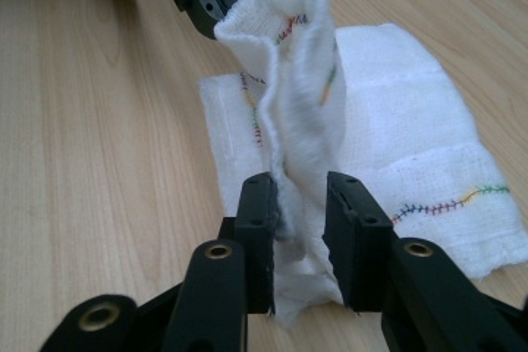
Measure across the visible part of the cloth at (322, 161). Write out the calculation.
True span ≈ 12.0 cm
Endpoints: (224, 211), (458, 94)
Apparent span = √((458 - 224)² + (211 - 94)²) = 262 px
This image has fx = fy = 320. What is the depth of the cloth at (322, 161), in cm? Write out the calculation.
Depth = focal length × true span / apparent span = 320 × 12.0 / 262 = 14.7 cm
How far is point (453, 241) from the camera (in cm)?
12.6
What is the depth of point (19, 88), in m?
0.183
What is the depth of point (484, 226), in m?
0.127
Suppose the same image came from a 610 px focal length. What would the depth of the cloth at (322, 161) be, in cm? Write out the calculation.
Depth = focal length × true span / apparent span = 610 × 12.0 / 262 = 27.9 cm
